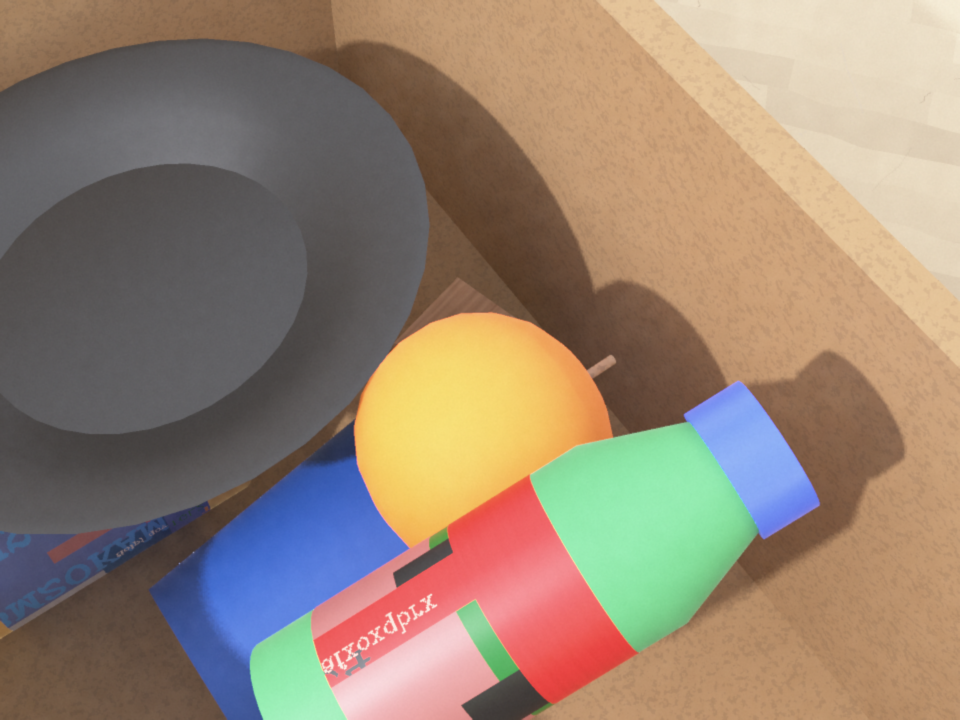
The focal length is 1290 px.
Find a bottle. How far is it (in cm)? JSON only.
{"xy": [544, 578], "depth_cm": 24.8}
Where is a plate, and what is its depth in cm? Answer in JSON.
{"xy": [189, 273], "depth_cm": 34.9}
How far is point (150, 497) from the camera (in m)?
0.295
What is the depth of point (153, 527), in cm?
38.7
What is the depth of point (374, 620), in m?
0.255
